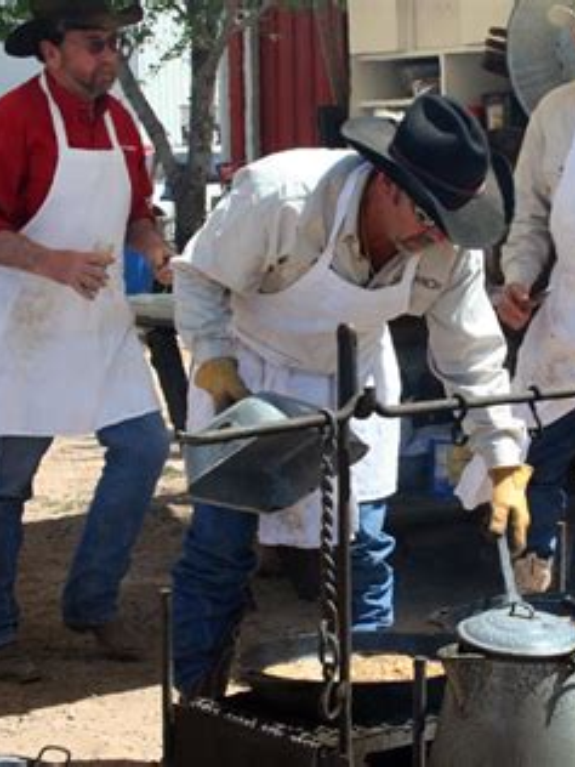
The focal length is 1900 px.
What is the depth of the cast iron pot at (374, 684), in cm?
315.6
